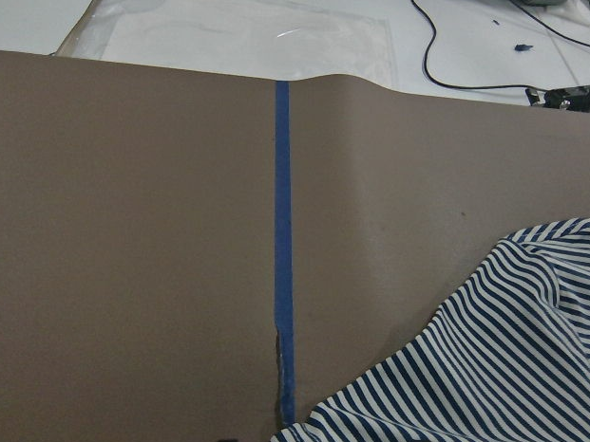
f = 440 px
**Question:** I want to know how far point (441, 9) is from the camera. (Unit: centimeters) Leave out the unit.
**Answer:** 53.5

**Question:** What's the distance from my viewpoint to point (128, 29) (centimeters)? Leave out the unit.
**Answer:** 47.8

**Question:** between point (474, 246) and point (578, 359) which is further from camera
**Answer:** point (474, 246)

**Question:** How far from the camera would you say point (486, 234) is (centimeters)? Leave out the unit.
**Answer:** 23.3

